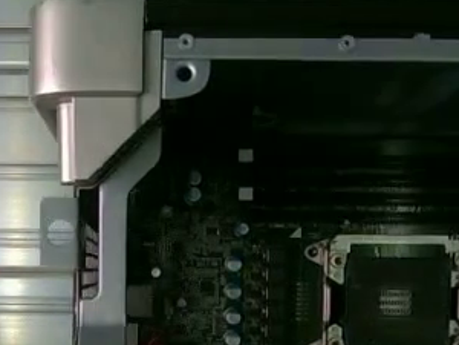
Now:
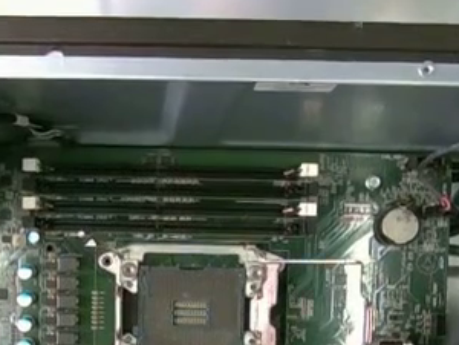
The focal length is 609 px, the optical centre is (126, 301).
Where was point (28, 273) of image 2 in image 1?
[238, 265]
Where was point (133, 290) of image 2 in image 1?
[340, 281]
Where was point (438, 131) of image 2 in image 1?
out of view
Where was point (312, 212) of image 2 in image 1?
out of view
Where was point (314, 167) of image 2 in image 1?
out of view
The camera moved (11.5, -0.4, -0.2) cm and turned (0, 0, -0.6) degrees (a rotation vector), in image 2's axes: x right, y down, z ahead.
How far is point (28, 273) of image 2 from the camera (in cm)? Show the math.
In image 1: (238, 265)
Lens distortion: small
Corrected for the turn = (238, 265) rotated by (0, 0, 0.6) degrees = (238, 266)
Shift in x = 238 - 28 = 210 px
Pixels from centre = 238 - 126 = 112 px
Depth = (focal length × move right - pixels from centre × move ahead) / shift = (609 × 11.5 - 112 × (-0.2)) / 210 = (7003.5 - (-22.4)) / 210 = 7025.9 / 210 = 33.5 cm
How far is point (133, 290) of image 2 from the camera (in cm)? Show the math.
In image 1: (340, 281)
Lens distortion: small
Corrected for the turn = (340, 281) rotated by (0, 0, 0.6) degrees = (340, 283)
Shift in x = 340 - 133 = 207 px
Pixels from centre = 340 - 126 = 214 px
Depth = (focal length × move right - pixels from centre × move ahead) / shift = (609 × 11.5 - 214 × (-0.2)) / 207 = (7003.5 - (-42.8)) / 207 = 7046.3 / 207 = 34.0 cm
